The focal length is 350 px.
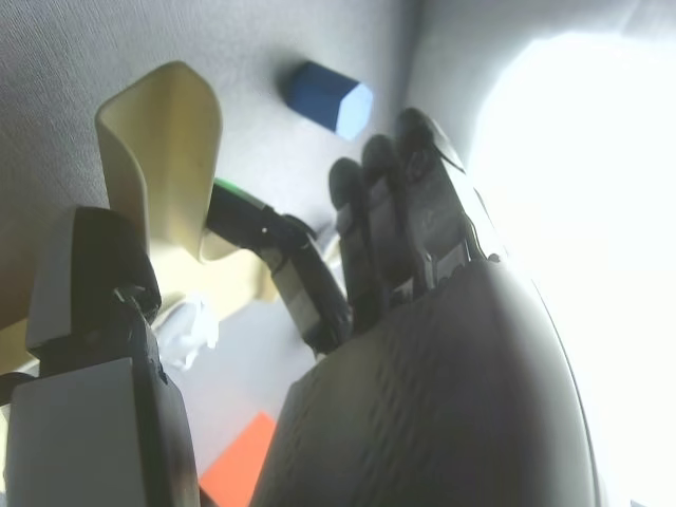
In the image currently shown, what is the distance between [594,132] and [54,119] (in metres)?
0.29

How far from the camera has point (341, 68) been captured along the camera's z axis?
0.714 ft

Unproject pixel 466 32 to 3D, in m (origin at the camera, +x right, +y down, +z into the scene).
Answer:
(0.074, -0.169, 0.245)

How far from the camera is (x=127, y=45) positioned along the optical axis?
0.395 feet

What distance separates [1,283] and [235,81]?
0.12 m

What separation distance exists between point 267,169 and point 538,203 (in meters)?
0.23

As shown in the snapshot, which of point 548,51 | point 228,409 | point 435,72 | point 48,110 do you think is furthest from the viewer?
point 228,409

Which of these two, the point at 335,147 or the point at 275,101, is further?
the point at 335,147

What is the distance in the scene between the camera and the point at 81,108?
11.9 centimetres

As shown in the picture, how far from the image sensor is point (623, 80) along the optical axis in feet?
0.67

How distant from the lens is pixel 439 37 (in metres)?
0.26

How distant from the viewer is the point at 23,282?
132 millimetres

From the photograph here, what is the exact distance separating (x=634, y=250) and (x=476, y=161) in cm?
14.6

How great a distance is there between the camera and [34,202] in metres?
0.12

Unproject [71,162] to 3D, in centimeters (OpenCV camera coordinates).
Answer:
(-10.6, -3.9, 12.5)

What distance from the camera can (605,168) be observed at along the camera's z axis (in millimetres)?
246

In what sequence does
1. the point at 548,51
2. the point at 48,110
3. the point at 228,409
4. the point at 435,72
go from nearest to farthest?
the point at 48,110 → the point at 548,51 → the point at 435,72 → the point at 228,409

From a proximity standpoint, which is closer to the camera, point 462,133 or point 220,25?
point 220,25

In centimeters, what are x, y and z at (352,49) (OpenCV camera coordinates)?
(-0.6, -13.8, 21.7)

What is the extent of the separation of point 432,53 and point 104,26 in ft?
0.75

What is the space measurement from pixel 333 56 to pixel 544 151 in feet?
0.56

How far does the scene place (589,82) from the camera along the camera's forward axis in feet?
0.71

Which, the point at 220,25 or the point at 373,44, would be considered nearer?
the point at 220,25
